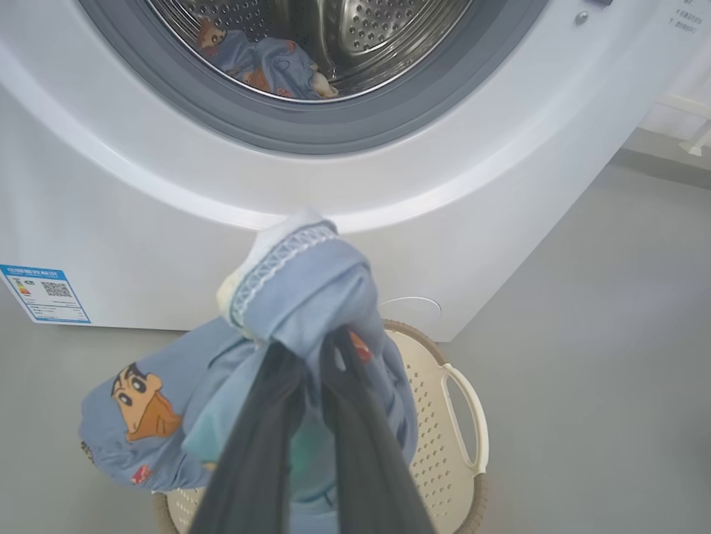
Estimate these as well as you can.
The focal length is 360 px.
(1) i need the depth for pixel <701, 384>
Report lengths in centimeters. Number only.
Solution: 66.0
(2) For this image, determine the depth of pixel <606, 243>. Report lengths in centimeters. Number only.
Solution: 89.5
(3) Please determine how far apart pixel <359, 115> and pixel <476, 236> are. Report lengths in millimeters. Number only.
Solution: 178
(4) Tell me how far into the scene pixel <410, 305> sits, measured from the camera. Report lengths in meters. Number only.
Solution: 0.468
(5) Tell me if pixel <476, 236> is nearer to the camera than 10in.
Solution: nope
